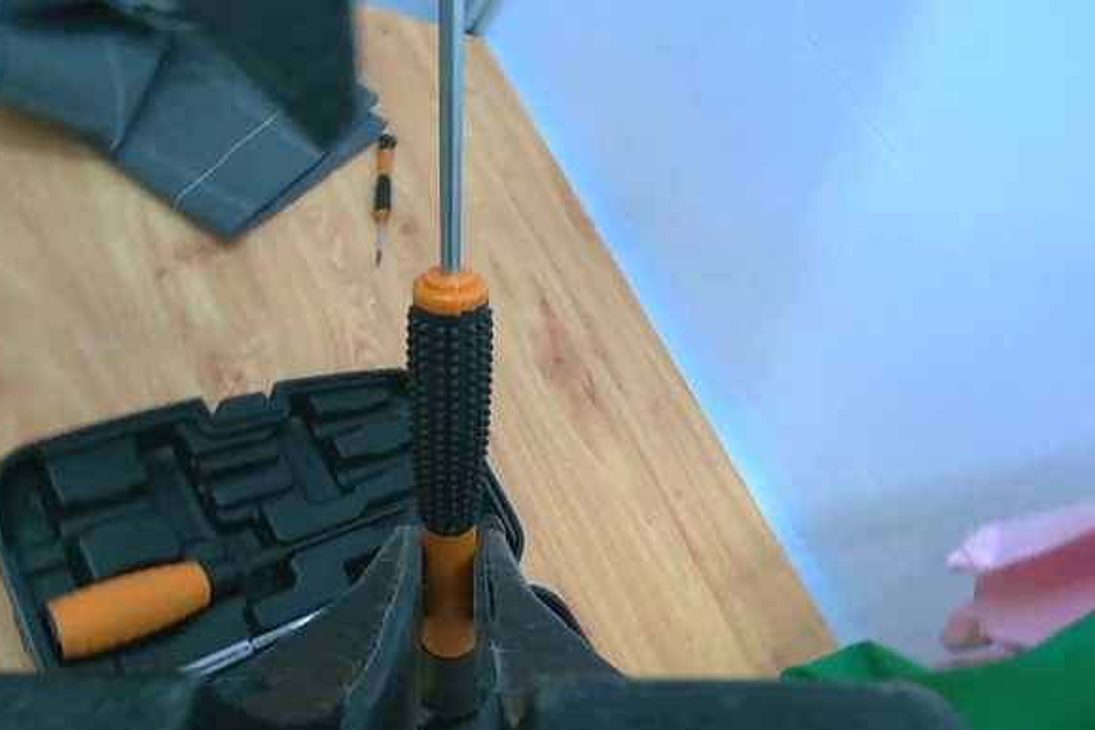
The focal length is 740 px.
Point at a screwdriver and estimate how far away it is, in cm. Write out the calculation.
Location: (107, 615)
Edges: (54, 632), (287, 554)
Size in pixels = sqrt((287 - 54)^2 + (632 - 554)^2) = 246 px
Physical size: about 10.4 cm
Distance from the camera = focal length * physical size / size in pixels = 740 * 10.4 / 246 = 31.3 cm
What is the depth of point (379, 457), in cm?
42.3
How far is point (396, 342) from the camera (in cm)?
50.9
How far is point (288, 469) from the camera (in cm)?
39.1
